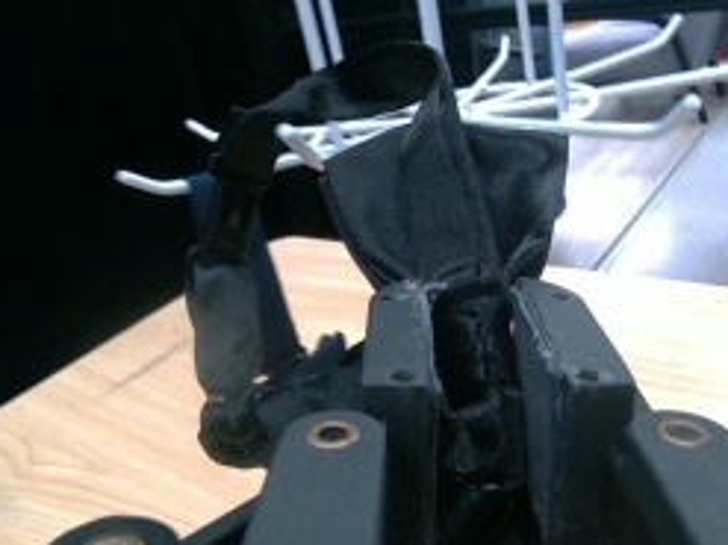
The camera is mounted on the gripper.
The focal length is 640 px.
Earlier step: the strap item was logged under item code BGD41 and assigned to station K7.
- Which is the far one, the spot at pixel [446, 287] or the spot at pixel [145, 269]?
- The spot at pixel [145, 269] is farther.
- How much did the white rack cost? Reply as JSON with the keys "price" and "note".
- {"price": null, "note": "The photo does not show what the rack cost, so I can't tell."}
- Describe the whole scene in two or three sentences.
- A dark gripper reaches in from the bottom of the view, with black fabric between its jaws. The black fabric and a strap with a buckle-like piece extend up toward a rack with white prongs. Below is a light wood-grain surface, with a dark area on the left and a pale floor in the background on the right.
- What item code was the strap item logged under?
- Item code BGD41
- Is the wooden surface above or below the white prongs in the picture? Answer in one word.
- Below
